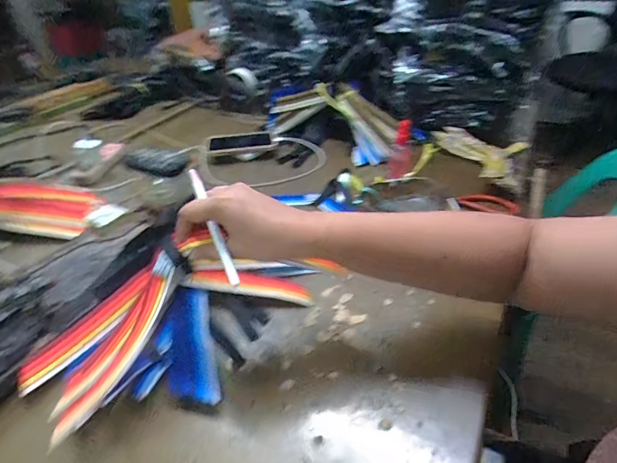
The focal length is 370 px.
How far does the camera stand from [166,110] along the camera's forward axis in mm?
1073

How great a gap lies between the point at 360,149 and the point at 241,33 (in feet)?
1.555

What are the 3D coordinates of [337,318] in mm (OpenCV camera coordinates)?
(37, 109, 461)

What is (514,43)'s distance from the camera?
0.651m

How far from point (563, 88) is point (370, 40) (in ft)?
5.205

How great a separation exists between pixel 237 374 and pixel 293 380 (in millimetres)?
63

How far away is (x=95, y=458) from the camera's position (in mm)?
344

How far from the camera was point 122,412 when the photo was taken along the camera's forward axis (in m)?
0.371

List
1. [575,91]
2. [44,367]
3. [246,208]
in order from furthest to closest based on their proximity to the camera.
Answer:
[575,91], [44,367], [246,208]

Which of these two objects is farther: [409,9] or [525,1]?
[409,9]

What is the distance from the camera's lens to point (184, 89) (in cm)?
104.0

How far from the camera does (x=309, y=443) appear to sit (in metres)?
0.348

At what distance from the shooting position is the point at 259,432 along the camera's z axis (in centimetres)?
35.9

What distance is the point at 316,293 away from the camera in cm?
48.6

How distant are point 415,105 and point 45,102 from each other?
1.063 meters

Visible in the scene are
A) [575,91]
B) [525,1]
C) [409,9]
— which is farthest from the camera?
[575,91]

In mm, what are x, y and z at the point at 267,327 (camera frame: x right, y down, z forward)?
(-51, 118, 452)

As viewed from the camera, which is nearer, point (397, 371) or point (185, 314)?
point (397, 371)

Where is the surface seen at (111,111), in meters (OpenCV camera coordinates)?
(-0.565, -0.344, 1.051)

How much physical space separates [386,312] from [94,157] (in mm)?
698

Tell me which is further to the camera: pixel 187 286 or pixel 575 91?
pixel 575 91

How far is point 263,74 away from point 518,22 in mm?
618

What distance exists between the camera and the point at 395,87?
812mm
